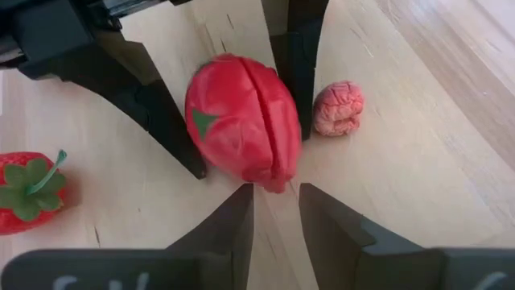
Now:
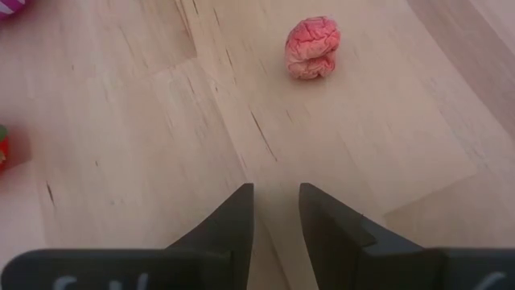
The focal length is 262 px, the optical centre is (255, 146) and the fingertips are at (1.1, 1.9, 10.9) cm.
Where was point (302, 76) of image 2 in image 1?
[329, 134]
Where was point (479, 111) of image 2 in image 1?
[501, 169]
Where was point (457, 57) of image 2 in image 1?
[476, 117]
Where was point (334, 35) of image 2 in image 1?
[359, 100]
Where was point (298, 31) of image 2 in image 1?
[327, 96]
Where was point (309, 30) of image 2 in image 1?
[336, 95]
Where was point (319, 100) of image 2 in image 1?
[342, 154]
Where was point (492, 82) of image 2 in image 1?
[513, 141]
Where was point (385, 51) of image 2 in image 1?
[406, 111]
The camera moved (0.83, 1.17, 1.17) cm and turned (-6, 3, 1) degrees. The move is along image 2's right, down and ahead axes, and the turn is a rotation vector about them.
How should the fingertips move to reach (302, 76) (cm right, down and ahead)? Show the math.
Match in image 1: (329, 134)
Lens distortion: small
Corrected for the turn = (329, 134) rotated by (6, -3, -1) degrees = (315, 105)
Parallax in y = 105 - 76 = 29 px
Pixels from centre = 105 - 146 = -41 px
Depth = (focal length × move down - pixels from centre × move ahead) / parallax = (262 × 1.17 - (-41) × 1.17) / 29 = (306.54 - (-47.97)) / 29 = 354.51 / 29 = 12.2 cm
Right of the camera = (x - centre x) × depth / focal length = (302 - 255) × 12.2 / 262 = 2.2 cm
Down from the camera = (y - centre y) × depth / focal length = (76 - 146) × 12.2 / 262 = -3.3 cm
Offset = (right, down, depth) - fingertips = (2.2, -3.3, 12.2) - (1.1, 1.9, 10.9) = (1.1, -5.2, 1.3) cm
Between the fingers? no
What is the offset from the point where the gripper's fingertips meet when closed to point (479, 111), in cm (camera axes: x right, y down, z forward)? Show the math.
Match in image 1: (501, 169)
Lens distortion: small
Corrected for the turn = (501, 169) rotated by (6, -3, -1) degrees = (476, 137)
Parallax in y = 137 - 111 = 26 px
Pixels from centre = 137 - 146 = -9 px
Depth = (focal length × move down - pixels from centre × move ahead) / parallax = (262 × 1.17 - (-9) × 1.17) / 26 = (306.54 - (-10.53)) / 26 = 317.07 / 26 = 12.2 cm
Right of the camera ≈ 10.6 cm
Down from the camera ≈ -1.7 cm
Offset = (right, down, depth) - fingertips = (10.6, -1.7, 12.2) - (1.1, 1.9, 10.9) = (9.5, -3.6, 1.3) cm
Between the fingers? no
